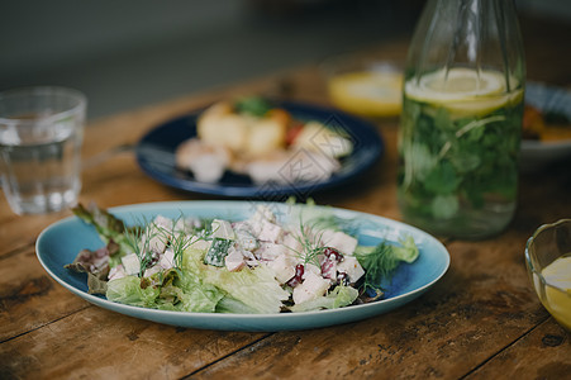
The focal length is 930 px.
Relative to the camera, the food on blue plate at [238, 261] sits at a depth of 613 mm.
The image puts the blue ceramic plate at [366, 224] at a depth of 714 mm.
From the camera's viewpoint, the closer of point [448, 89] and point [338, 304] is point [338, 304].
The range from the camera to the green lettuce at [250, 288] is 609 mm.
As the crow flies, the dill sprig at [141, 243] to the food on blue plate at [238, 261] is 82 mm.
